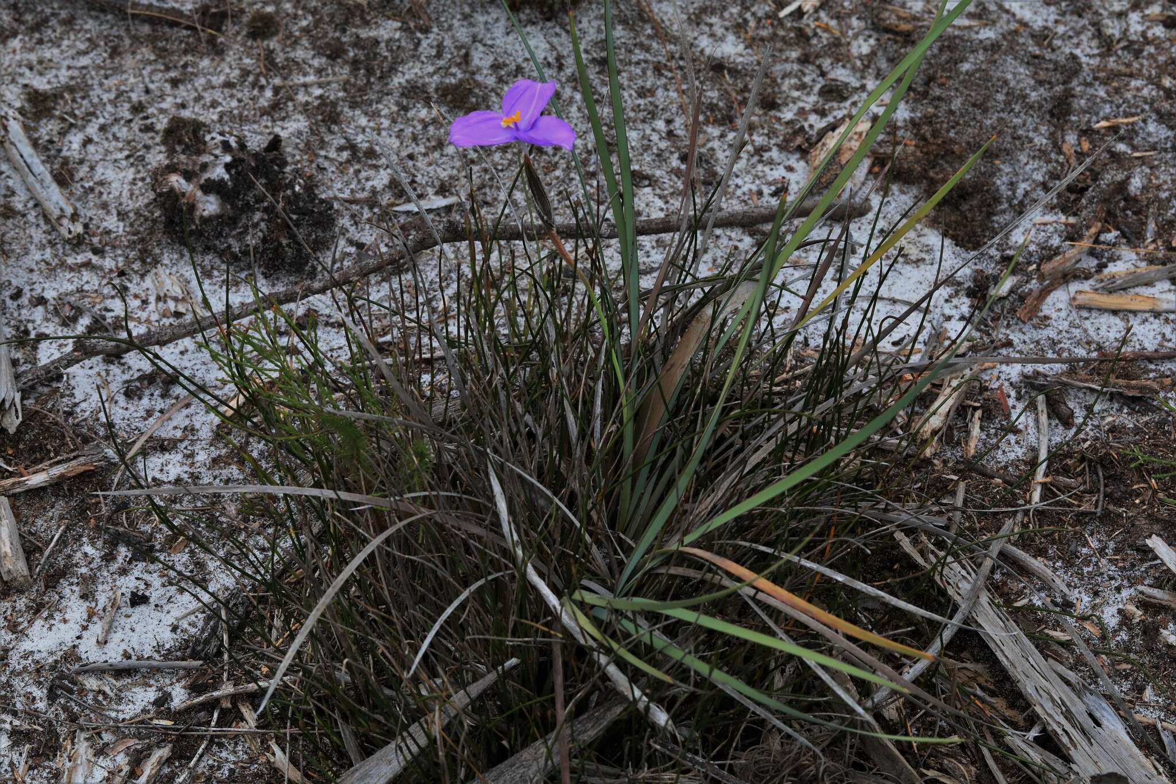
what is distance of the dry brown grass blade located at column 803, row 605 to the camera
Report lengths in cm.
about 51.3cm
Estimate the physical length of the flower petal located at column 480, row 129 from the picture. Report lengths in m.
about 0.027m
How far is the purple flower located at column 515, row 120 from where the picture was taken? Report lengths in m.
about 0.519m
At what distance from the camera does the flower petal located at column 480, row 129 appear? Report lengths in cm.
about 51.7cm
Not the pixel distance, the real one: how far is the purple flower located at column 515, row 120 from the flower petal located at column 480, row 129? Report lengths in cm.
about 1.5cm
